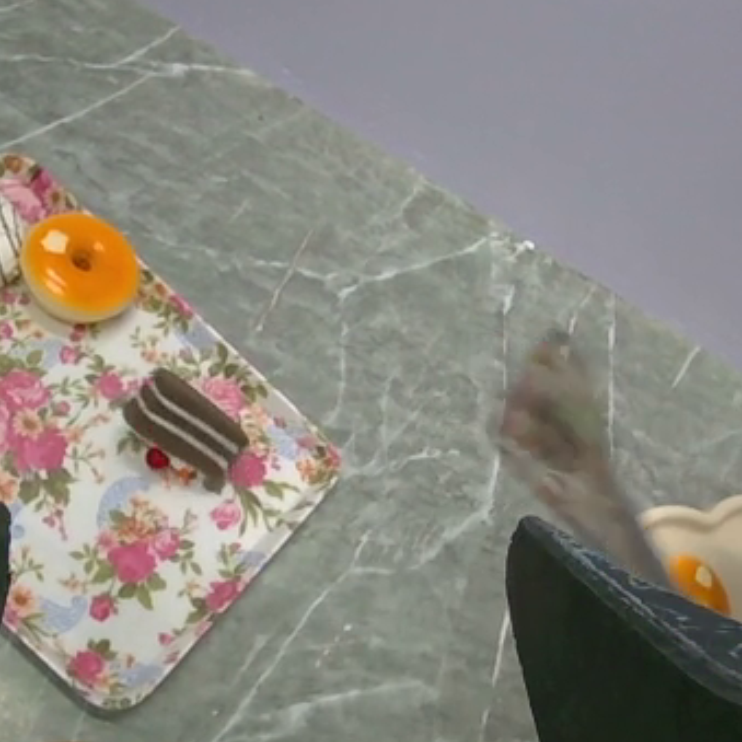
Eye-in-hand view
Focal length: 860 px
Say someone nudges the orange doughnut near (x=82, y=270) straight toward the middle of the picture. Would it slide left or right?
right
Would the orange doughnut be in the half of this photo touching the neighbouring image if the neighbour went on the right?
no
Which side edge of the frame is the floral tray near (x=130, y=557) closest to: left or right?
left
